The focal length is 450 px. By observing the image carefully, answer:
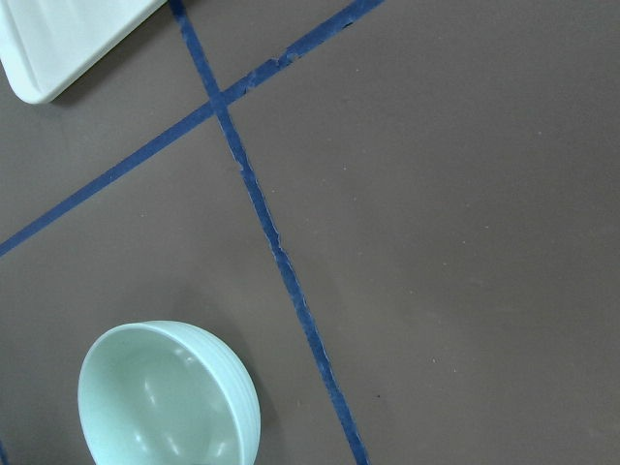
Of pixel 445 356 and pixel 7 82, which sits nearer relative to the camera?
pixel 445 356

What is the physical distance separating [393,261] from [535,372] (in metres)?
0.09

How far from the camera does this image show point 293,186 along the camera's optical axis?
28.3 centimetres

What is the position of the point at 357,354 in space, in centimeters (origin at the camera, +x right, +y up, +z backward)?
(2.9, -7.6, -27.8)

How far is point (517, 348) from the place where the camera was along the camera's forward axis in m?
0.24

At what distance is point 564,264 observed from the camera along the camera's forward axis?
0.23 metres

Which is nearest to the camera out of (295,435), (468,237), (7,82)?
(468,237)

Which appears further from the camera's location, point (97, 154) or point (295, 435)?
point (97, 154)

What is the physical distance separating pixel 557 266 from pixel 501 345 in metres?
0.05

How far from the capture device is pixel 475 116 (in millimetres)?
234

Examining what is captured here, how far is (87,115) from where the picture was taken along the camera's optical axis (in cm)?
35.0

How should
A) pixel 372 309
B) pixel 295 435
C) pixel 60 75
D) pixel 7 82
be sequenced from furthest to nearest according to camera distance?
1. pixel 7 82
2. pixel 60 75
3. pixel 295 435
4. pixel 372 309

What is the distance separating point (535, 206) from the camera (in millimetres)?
227

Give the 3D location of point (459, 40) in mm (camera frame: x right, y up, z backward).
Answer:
(77, 99, -232)

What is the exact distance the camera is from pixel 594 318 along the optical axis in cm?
22.2

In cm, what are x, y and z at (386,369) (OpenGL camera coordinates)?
(4.5, -8.4, -27.1)

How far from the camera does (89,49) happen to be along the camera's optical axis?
1.093ft

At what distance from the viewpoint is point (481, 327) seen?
24.5 cm

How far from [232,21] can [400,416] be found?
268mm

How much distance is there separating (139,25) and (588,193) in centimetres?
30.4

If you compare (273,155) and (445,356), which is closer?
(445,356)

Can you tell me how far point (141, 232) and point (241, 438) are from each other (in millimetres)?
171

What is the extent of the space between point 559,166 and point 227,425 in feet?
0.87
